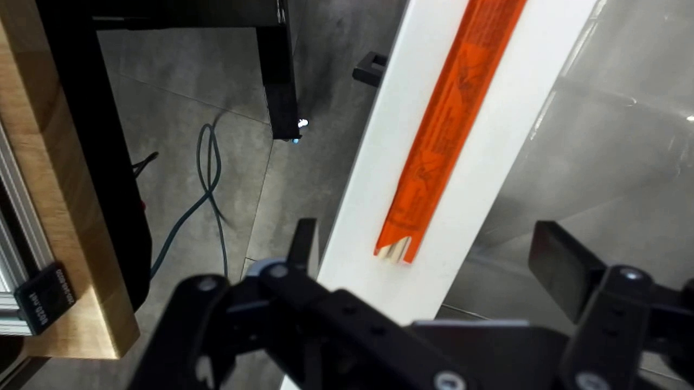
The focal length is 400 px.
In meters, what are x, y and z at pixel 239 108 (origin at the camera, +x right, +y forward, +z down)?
(-0.307, 1.110, -0.246)

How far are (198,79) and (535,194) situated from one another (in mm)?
957

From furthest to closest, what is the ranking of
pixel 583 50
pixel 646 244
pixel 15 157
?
pixel 646 244 > pixel 583 50 > pixel 15 157

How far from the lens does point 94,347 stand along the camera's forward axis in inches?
12.86

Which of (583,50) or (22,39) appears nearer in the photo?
(22,39)

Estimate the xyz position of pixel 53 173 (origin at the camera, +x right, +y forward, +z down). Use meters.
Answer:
(-0.197, 0.266, -0.016)

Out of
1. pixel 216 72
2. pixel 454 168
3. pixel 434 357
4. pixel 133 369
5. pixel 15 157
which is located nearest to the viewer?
pixel 434 357

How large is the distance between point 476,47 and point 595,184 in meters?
0.286

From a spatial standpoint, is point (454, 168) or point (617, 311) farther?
point (454, 168)

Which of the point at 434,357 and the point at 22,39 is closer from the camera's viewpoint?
the point at 434,357

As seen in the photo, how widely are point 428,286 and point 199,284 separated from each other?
186 mm

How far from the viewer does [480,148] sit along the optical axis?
22.3cm

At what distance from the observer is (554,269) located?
142mm

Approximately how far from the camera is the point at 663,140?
38.1cm

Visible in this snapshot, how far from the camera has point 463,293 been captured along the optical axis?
18.60 inches

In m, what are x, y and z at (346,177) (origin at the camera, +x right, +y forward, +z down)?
(-0.008, 1.170, -0.056)

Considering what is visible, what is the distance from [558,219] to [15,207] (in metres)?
0.472

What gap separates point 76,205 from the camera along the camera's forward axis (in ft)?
0.934

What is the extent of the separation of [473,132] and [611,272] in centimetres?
11.8

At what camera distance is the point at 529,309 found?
474 mm

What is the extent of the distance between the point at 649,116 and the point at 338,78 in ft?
2.577

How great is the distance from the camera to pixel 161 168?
1.206 metres

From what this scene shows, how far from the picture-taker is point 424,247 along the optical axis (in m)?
0.252
